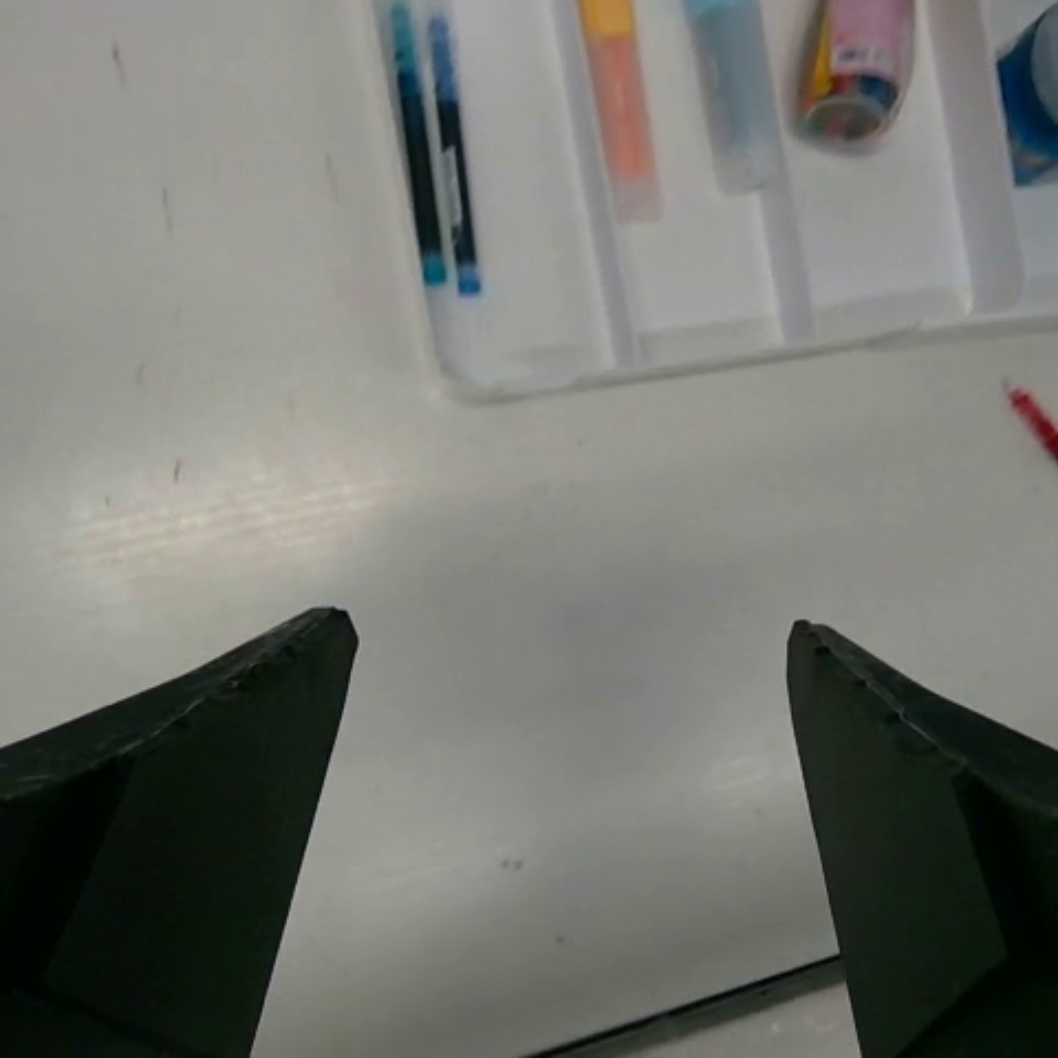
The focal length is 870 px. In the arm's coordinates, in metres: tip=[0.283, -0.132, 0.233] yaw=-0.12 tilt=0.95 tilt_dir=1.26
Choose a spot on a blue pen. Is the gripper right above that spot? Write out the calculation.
Blue pen: pixel (439, 38)
Spot straight below the gripper: (455, 596)
Error right in the image ~ -0.012 m
Error up in the image ~ 0.230 m
Image right, in the arm's axes = (cos(yaw), sin(yaw)) = (cos(-0.12), sin(-0.12)) = (0.993, -0.120)
Image up, in the arm's axes = (-sin(yaw), cos(yaw)) = (0.120, 0.993)
Move = error right * image right + error up * image up = -0.012 * (0.993, -0.120) + 0.230 * (0.120, 0.993) = (0.016, 0.230) m
New position = tip + move = (0.283, -0.132) + (0.016, 0.230) = (0.299, 0.098) m
Distance to move = sqrt(0.016**2 + 0.230**2) = 0.231 m
Lined up (within 0.02 m)? 0.231 >= 0.02, so no
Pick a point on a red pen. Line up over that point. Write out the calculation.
Red pen: pixel (1023, 402)
Spot straight below the gripper: (455, 596)
Error right in the image ~ 0.274 m
Error up in the image ~ 0.095 m
Image right, in the arm's axes = (cos(yaw), sin(yaw)) = (cos(-0.12), sin(-0.12)) = (0.993, -0.120)
Image up, in the arm's axes = (-sin(yaw), cos(yaw)) = (0.120, 0.993)
Move = error right * image right + error up * image up = 0.274 * (0.993, -0.120) + 0.095 * (0.120, 0.993) = (0.283, 0.061) m
New position = tip + move = (0.283, -0.132) + (0.283, 0.061) = (0.566, -0.071) m
Distance to move = sqrt(0.283**2 + 0.061**2) = 0.289 m
Already lined up (within 0.02 m)? 0.289 >= 0.02, so no
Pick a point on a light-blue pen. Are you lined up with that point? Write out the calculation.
Light-blue pen: pixel (728, 38)
Spot straight below the gripper: (455, 596)
Error right in the image ~ 0.108 m
Error up in the image ~ 0.239 m
Image right, in the arm's axes = (cos(yaw), sin(yaw)) = (cos(-0.12), sin(-0.12)) = (0.993, -0.120)
Image up, in the arm's axes = (-sin(yaw), cos(yaw)) = (0.120, 0.993)
Move = error right * image right + error up * image up = 0.108 * (0.993, -0.120) + 0.239 * (0.120, 0.993) = (0.136, 0.224) m
New position = tip + move = (0.283, -0.132) + (0.136, 0.224) = (0.419, 0.092) m
Distance to move = sqrt(0.136**2 + 0.224**2) = 0.262 m
Lined up (within 0.02 m)? 0.262 >= 0.02, so no
